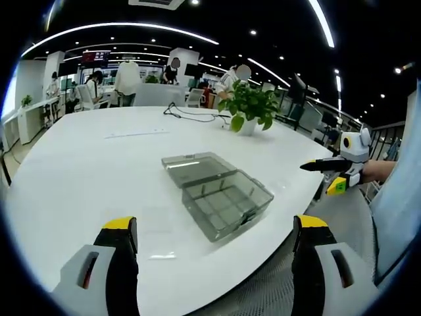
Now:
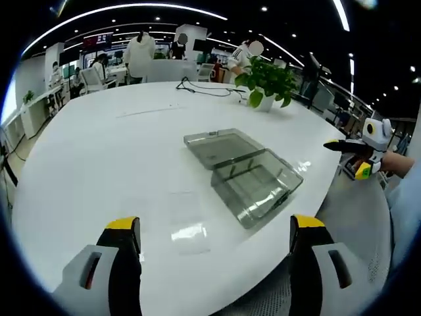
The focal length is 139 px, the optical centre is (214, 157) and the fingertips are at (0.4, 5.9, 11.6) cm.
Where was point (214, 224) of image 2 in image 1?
[182, 237]
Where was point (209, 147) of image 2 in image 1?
[184, 168]
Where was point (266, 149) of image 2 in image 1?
[238, 170]
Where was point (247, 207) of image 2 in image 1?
[213, 223]
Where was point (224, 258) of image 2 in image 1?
[190, 267]
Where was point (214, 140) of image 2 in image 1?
[190, 162]
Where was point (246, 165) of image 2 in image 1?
[218, 185]
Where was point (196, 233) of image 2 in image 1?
[165, 244]
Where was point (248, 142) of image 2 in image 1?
[222, 164]
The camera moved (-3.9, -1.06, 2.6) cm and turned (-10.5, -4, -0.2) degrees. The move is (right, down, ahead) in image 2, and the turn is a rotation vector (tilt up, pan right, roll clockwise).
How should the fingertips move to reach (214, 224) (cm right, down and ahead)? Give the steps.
Match in image 1: (182, 237)
Lens distortion: too large to triangulate
Estimated depth ≈ 19.6 cm
Right of the camera ≈ 0.1 cm
Down from the camera ≈ 10.4 cm
From the fingertips = (right, down, depth) − fingertips = (0.1, 10.4, 19.6) − (0.4, 5.9, 11.6) = (-0.3, 4.5, 8.0) cm
Between the fingers? no
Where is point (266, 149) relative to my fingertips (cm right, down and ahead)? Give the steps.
Match in image 1: (238, 170)
Lens distortion: too large to triangulate
Estimated depth ≈ 31.2 cm
Right of the camera ≈ 12.4 cm
Down from the camera ≈ -1.7 cm
From the fingertips = (right, down, depth) − fingertips = (12.4, -1.7, 31.2) − (0.4, 5.9, 11.6) = (12.0, -7.6, 19.6) cm
Between the fingers? no
